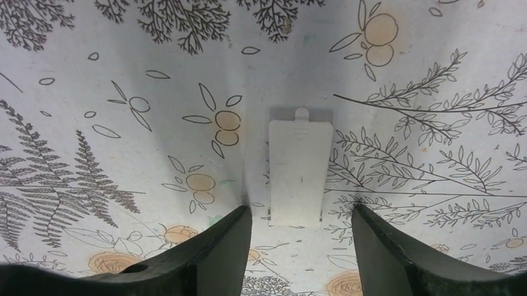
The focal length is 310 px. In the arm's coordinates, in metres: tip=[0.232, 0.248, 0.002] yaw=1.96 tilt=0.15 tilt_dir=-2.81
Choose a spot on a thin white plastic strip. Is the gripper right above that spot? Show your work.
Thin white plastic strip: pixel (300, 137)
Going straight down, the gripper lands at: (301, 209)
Error right in the picture: about 0.000 m
Error up in the picture: about 0.043 m
Picture right, in the arm's axes = (cos(yaw), sin(yaw)) = (cos(1.96), sin(1.96)) = (-0.379, 0.925)
Picture up, in the arm's axes = (-sin(yaw), cos(yaw)) = (-0.925, -0.379)
Move = error right * picture right + error up * picture up = 0.000 * (-0.379, 0.925) + 0.043 * (-0.925, -0.379) = (-0.040, -0.016) m
New position = tip + move = (0.232, 0.248) + (-0.040, -0.016) = (0.192, 0.232) m
Distance to move = sqrt((-0.040)^2 + (-0.016)^2) = 0.043 m
Lined up (within 0.02 m)? 0.043 >= 0.02, so no
